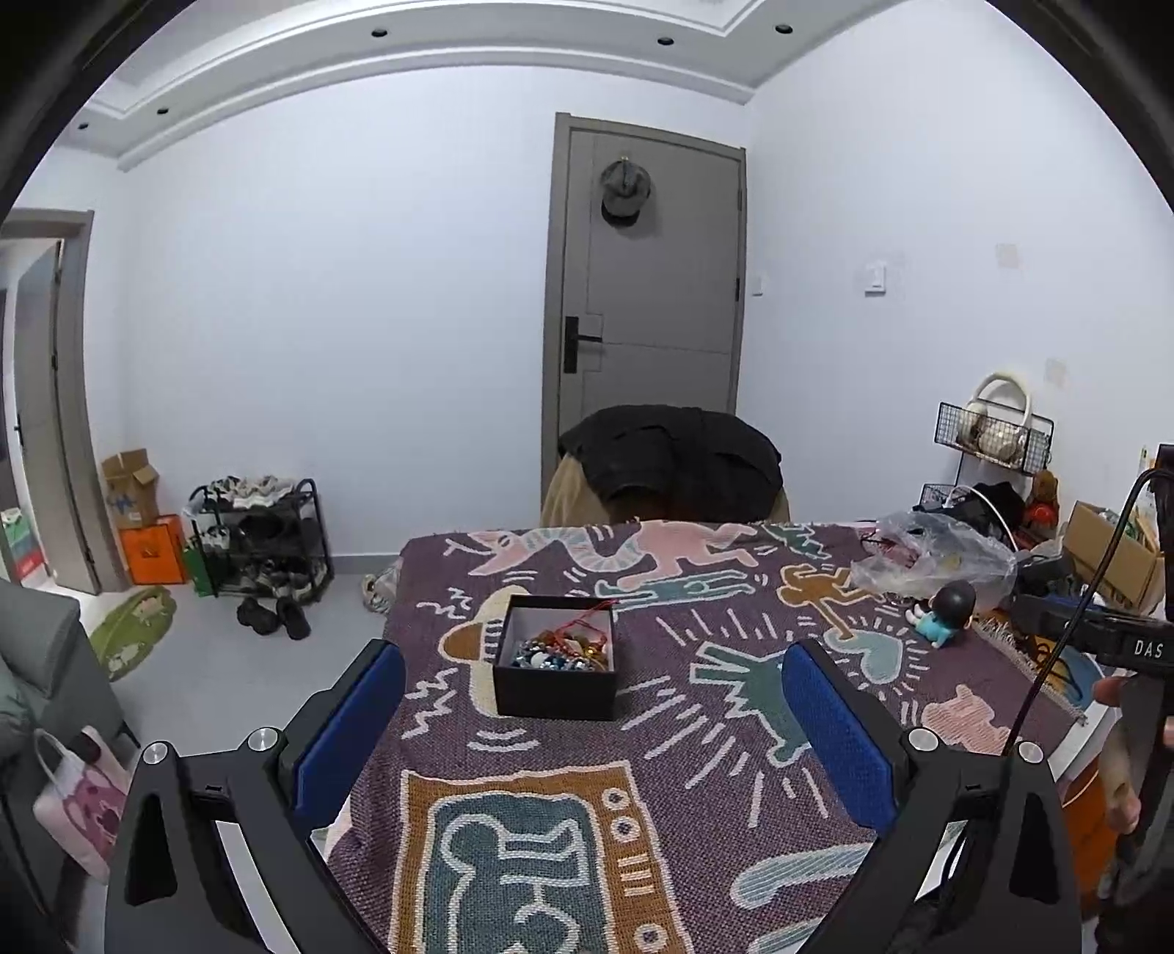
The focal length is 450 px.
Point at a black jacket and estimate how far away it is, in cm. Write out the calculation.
Position in the image: (715, 472)
Endpoints: (559, 442), (781, 478)
Apparent size = √((781 − 559)² + (478 − 442)²) = 225 px
Actual size ≈ 49.3 cm
Distance from the camera = focal length × actual size ÷ apparent size = 450 × 49.3 ÷ 225 = 98.6 cm
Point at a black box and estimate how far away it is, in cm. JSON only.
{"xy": [536, 693], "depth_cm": 35.8}
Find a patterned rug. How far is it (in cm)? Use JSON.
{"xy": [690, 823], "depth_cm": 27.0}
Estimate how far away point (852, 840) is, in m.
0.230
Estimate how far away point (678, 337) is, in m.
1.840
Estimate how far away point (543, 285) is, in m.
1.653
